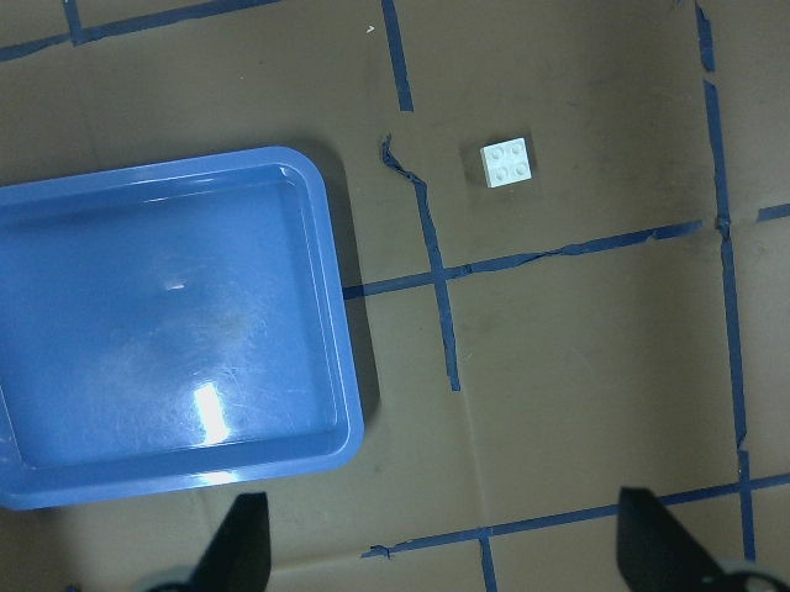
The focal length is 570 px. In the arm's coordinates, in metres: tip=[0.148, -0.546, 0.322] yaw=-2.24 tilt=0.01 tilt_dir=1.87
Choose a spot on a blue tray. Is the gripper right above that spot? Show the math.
Blue tray: pixel (177, 350)
Going straight down, the gripper lands at: (414, 319)
Gap right in the image ≈ -0.203 m
Gap up in the image ≈ -0.022 m
Image right, in the arm's axes = (cos(yaw), sin(yaw)) = (cos(-2.24), sin(-2.24)) = (-0.620, -0.784)
Image up, in the arm's axes = (-sin(yaw), cos(yaw)) = (0.784, -0.620)
Move = gap right × image right + gap up × image up = -0.203 × (-0.620, -0.784) + (-0.022) × (0.784, -0.620) = (0.109, 0.173) m
New position = tip + move = (0.148, -0.546) + (0.109, 0.173) = (0.257, -0.373) m
Distance to move = √(0.109² + 0.173²) = 0.204 m
Lined up (within 0.02 m)? 0.204 ≥ 0.02, so no
